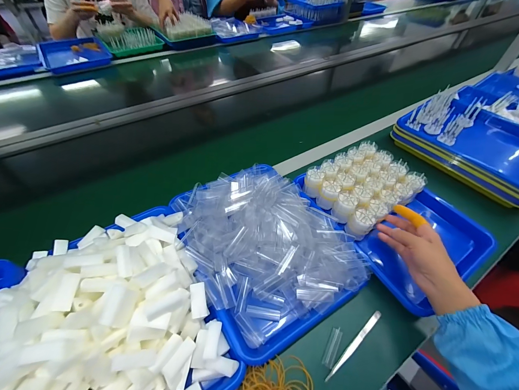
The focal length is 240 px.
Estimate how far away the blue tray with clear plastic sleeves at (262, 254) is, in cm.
42.0
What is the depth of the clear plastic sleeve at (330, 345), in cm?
35.6
